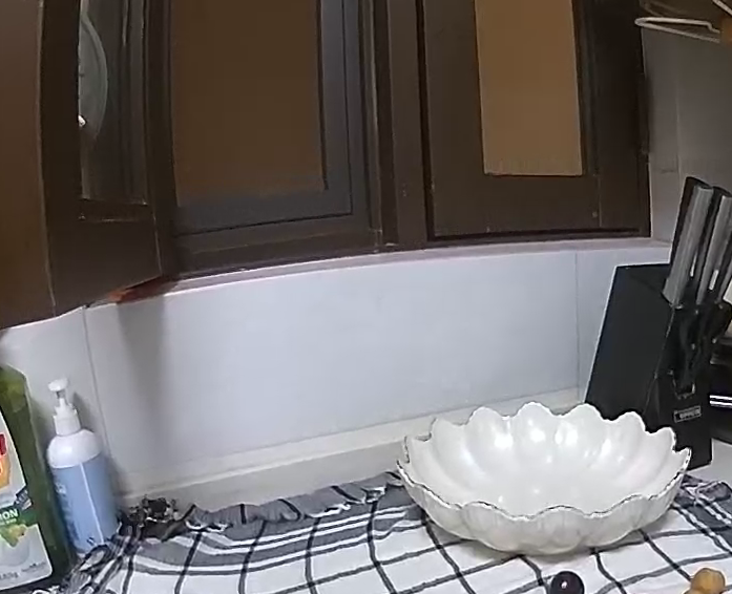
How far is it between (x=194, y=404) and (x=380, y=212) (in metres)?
0.34

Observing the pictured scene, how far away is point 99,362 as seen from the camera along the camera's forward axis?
63.9cm

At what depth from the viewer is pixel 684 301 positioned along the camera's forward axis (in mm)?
609

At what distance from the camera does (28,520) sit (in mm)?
524

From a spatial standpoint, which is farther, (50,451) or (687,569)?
(50,451)

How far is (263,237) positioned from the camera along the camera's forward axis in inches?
32.23

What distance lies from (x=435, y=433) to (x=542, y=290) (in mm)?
240

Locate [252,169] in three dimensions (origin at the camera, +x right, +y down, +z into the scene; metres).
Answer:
(-0.149, -0.168, 0.822)

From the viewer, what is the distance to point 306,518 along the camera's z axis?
25.25 inches

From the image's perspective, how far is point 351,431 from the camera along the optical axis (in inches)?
28.74

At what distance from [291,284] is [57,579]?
0.39 metres

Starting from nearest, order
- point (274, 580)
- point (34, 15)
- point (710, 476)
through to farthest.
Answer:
point (34, 15), point (274, 580), point (710, 476)

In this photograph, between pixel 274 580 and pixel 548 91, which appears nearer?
pixel 274 580

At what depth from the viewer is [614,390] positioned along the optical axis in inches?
27.78

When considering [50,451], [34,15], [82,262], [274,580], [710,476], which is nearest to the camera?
[34,15]

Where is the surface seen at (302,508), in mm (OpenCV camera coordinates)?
(-71, 220, 655)

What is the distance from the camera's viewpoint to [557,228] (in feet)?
2.81

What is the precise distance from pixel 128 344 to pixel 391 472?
32.8 centimetres

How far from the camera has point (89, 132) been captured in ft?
1.91

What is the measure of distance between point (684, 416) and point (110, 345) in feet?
2.05

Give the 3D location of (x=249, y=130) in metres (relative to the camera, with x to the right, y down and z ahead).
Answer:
(-0.155, -0.219, 0.816)

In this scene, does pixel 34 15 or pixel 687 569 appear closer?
pixel 34 15

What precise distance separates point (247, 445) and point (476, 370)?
0.29 meters
